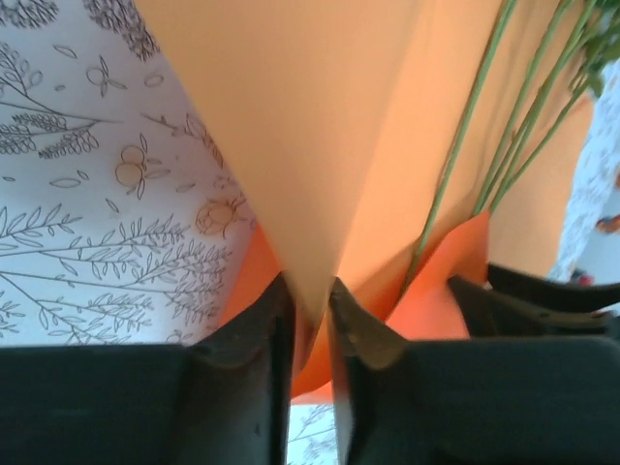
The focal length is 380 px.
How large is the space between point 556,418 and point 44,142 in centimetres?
15.5

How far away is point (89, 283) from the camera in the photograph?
154 mm

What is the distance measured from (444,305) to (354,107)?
20.1 centimetres

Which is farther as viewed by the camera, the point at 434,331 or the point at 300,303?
the point at 434,331

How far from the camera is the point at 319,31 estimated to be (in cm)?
18.3

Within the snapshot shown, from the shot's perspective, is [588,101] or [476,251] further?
[588,101]

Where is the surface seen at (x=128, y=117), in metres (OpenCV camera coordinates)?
(-0.068, -0.044, 0.144)

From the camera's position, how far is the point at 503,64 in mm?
299

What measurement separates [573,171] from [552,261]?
15.2 cm

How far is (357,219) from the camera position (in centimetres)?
24.6

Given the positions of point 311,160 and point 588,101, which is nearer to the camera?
point 311,160

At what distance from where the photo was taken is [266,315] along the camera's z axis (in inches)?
3.87

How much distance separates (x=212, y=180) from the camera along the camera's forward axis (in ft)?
0.575

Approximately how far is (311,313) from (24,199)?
10.8cm

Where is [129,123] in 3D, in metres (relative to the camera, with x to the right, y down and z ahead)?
(-0.068, -0.042, 0.145)

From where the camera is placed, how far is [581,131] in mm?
481

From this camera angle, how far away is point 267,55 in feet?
0.555
